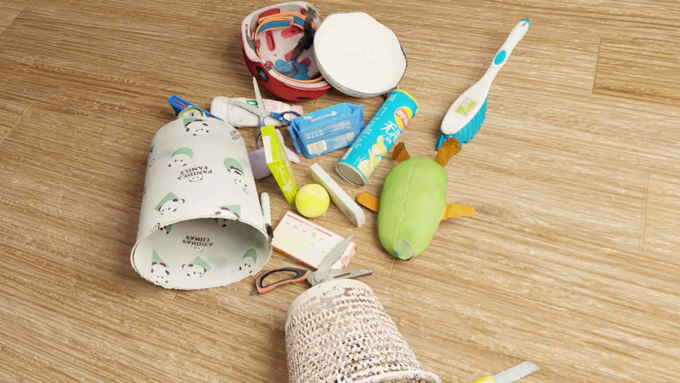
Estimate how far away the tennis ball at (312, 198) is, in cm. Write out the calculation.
Edges: (295, 200), (330, 200)
Actual span across the view ~ 6.7 cm
Span in the image = 330 - 295 = 35 px
Focal length ~ 490 px
Distance from the camera = focal length * actual span / span in the image = 490 * 6.7 / 35 = 93.8 cm
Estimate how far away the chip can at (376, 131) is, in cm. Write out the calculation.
Edges: (409, 93), (345, 180)
Actual span across the view ~ 21.8 cm
Span in the image = sqrt((409 - 345)**2 + (180 - 93)**2) = 108 px
Distance from the camera = focal length * actual span / span in the image = 490 * 21.8 / 108 = 98.9 cm
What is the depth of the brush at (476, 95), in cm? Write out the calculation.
Edges: (530, 22), (437, 149)
Actual span across the view ~ 32.1 cm
Span in the image = sqrt((530 - 437)**2 + (149 - 22)**2) = 157 px
Distance from the camera = focal length * actual span / span in the image = 490 * 32.1 / 157 = 100.2 cm
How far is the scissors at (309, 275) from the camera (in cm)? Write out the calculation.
Edges: (251, 294), (371, 270)
Actual span across the view ~ 21.6 cm
Span in the image = sqrt((371 - 251)**2 + (294 - 270)**2) = 122 px
Distance from the camera = focal length * actual span / span in the image = 490 * 21.6 / 122 = 86.8 cm
